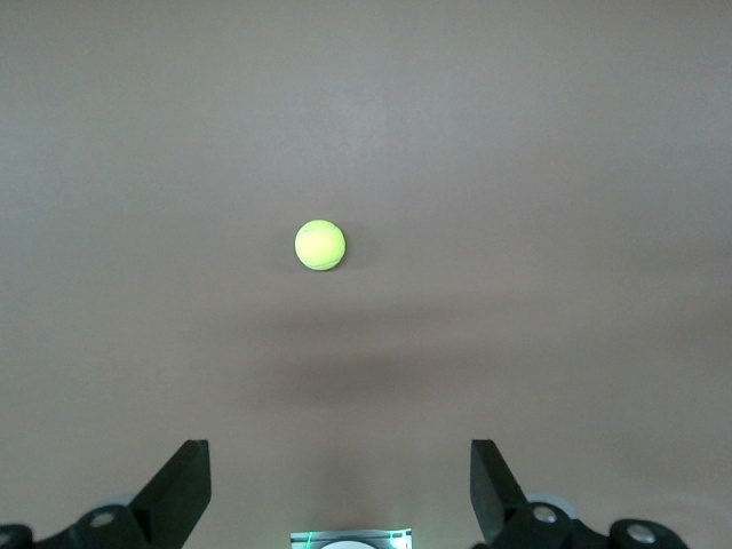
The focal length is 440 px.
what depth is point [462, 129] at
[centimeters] Estimated at 58.4 cm.
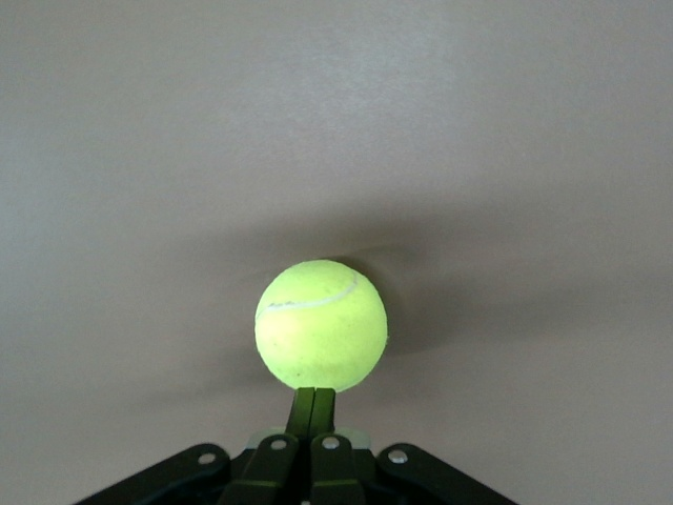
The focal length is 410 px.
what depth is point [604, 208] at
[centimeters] Estimated at 20.6 cm.
